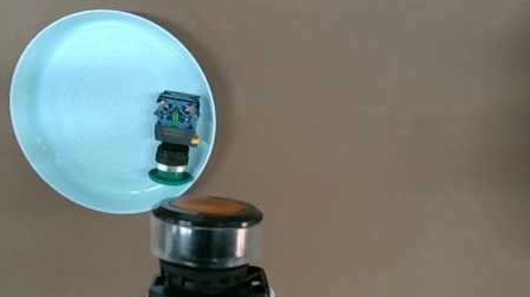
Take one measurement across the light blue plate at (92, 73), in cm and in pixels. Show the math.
Real span ~ 18.2 cm
Opposite edges: (24, 155), (199, 67)
Span in pixels = sqrt((199 - 24)**2 + (155 - 67)**2) = 196 px
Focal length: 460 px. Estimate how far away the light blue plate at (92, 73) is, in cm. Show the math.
Distance = focal length * real span / span in pixels = 460 * 18.2 / 196 = 42.7 cm
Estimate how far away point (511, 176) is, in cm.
40.7
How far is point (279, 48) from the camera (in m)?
0.39
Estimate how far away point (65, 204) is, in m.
0.46
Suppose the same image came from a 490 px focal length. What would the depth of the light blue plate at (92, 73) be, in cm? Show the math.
Distance = focal length * real span / span in pixels = 490 * 18.2 / 196 = 45.5 cm
